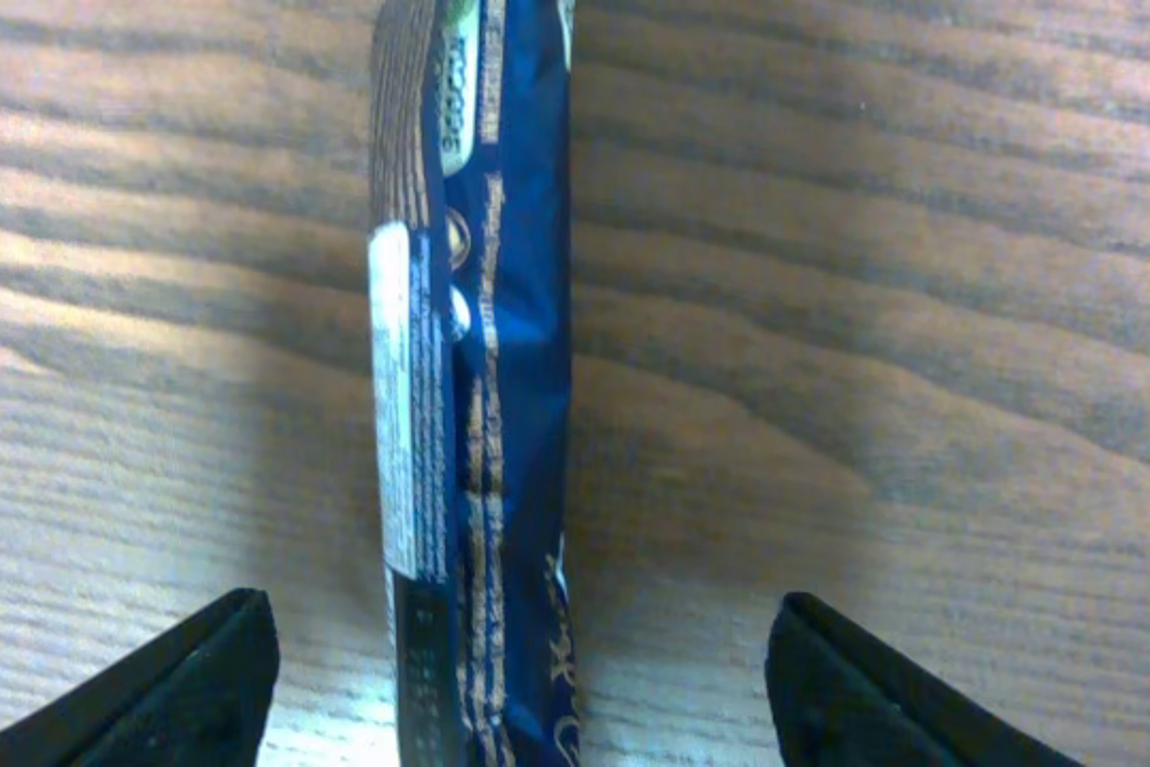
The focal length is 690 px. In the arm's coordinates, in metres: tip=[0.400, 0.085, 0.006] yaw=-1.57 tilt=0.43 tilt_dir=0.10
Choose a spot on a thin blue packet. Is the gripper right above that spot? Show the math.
Thin blue packet: pixel (471, 62)
Spot straight below the gripper: (508, 630)
Offset right in the picture ~ -0.005 m
Offset up in the picture ~ 0.072 m
Picture right, in the arm's axes = (cos(yaw), sin(yaw)) = (cos(-1.57), sin(-1.57)) = (0.001, -1.000)
Picture up, in the arm's axes = (-sin(yaw), cos(yaw)) = (1.000, 0.001)
Move = offset right * picture right + offset up * picture up = -0.005 * (0.001, -1.000) + 0.072 * (1.000, 0.001) = (0.072, 0.005) m
Target = tip + move = (0.400, 0.085) + (0.072, 0.005) = (0.472, 0.090) m
Length of the move = sqrt(0.072**2 + 0.005**2) = 0.072 m
Lined up (within 0.02 m)? 0.072 >= 0.02, so no
